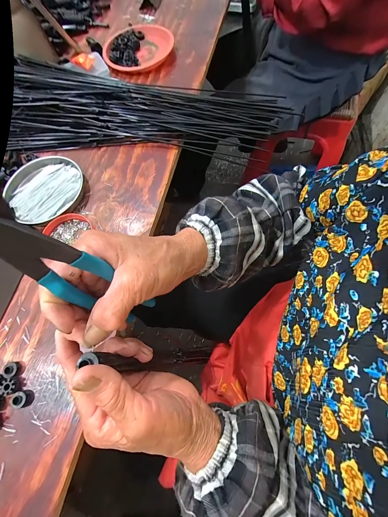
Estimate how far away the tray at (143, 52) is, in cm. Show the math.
Opposite edges: (104, 60), (174, 38)
Actual size: about 15.9 cm
Size in the image = sqrt((174 - 104)^2 + (60 - 38)^2) = 73 px
Focal length: about 230 px
Distance = focal length * actual size / size in the image = 230 * 15.9 / 73 = 50.1 cm
